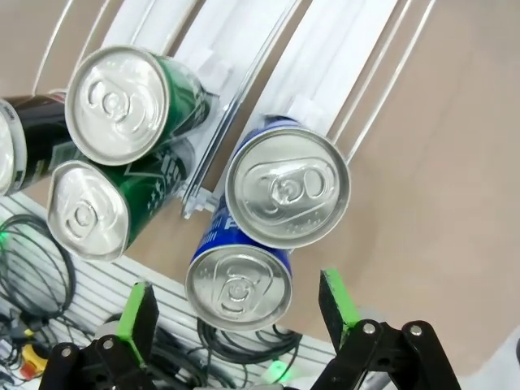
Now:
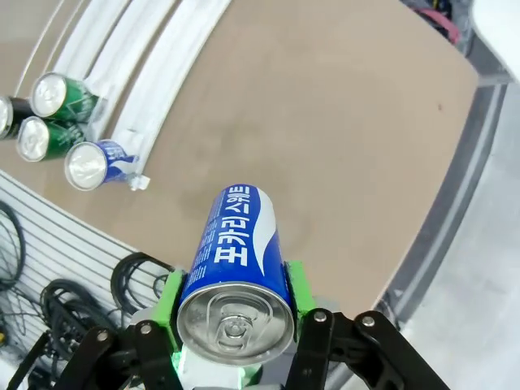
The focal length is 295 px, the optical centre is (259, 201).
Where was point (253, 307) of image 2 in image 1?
moved
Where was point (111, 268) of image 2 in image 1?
hidden
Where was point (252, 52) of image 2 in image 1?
[450, 41]
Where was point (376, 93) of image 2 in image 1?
out of view
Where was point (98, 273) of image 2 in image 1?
[178, 309]
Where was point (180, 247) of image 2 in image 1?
hidden
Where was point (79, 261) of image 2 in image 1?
hidden
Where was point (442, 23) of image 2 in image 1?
out of view
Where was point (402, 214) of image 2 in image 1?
out of view
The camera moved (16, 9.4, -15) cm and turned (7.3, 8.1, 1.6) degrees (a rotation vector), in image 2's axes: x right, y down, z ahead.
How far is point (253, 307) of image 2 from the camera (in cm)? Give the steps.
Match in image 1: it moved, so can't triangulate
Estimated depth ≈ 11.2 cm
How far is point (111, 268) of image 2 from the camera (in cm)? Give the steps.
Match in image 1: hidden, so can't triangulate
Estimated depth ≈ 58.5 cm
